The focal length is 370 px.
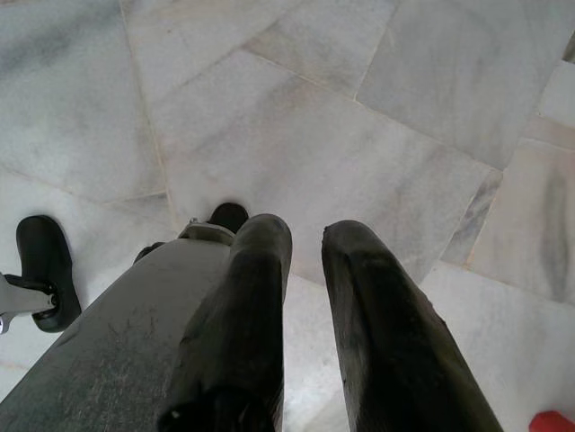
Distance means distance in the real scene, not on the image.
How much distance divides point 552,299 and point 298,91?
2.113 feet

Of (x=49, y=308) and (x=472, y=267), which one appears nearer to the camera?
(x=49, y=308)

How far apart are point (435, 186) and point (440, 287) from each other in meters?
0.19

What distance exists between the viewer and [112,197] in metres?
0.62

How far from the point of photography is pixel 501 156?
0.69 metres

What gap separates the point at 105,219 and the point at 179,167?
15.2 centimetres

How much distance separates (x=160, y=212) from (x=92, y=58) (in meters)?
0.27

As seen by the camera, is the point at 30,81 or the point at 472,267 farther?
the point at 472,267

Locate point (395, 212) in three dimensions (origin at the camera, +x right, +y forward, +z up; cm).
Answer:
(20.1, 67.2, -0.6)

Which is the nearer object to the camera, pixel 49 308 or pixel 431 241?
pixel 49 308

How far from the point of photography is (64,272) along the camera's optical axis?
603 mm

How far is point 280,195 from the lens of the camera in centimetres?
64.6

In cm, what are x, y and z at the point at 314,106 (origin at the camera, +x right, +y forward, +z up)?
(4.8, 64.0, 18.0)

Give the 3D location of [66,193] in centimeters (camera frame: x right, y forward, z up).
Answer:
(-36.8, 60.9, 2.7)

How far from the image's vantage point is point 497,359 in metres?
0.72

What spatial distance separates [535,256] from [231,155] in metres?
0.62

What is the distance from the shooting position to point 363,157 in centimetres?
65.7

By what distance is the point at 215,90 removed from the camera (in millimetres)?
621

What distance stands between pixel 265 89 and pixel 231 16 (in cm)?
13.2

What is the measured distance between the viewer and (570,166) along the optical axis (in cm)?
70.3

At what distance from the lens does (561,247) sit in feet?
2.34
